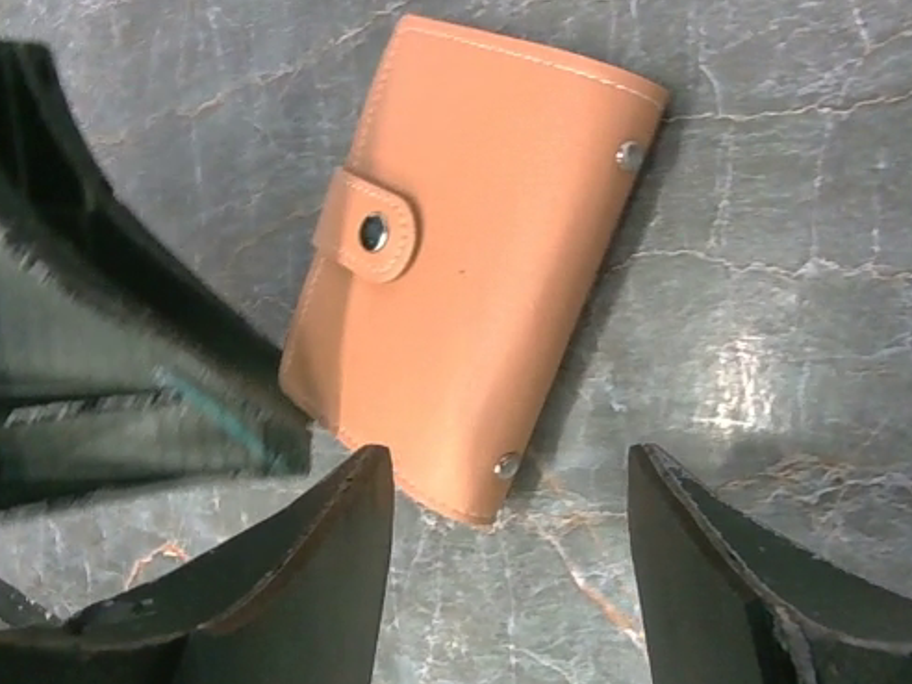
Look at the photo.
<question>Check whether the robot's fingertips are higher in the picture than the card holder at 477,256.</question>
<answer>no</answer>
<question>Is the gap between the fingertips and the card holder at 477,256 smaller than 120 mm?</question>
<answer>yes</answer>
